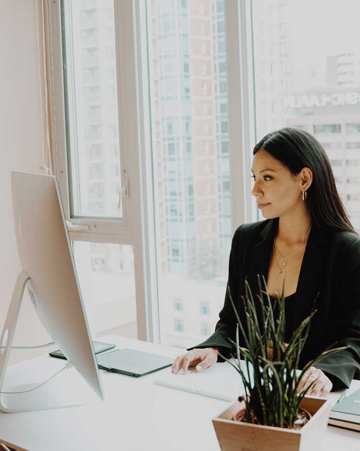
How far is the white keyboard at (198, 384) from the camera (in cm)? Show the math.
Edges: (158, 376), (242, 395)
Actual size: about 22.5 cm
Size in pixels = sqrt((242 - 158)^2 + (395 - 376)^2) = 86 px
Focal length: about 590 px
Distance from the camera = focal length * actual size / size in pixels = 590 * 22.5 / 86 = 154.4 cm
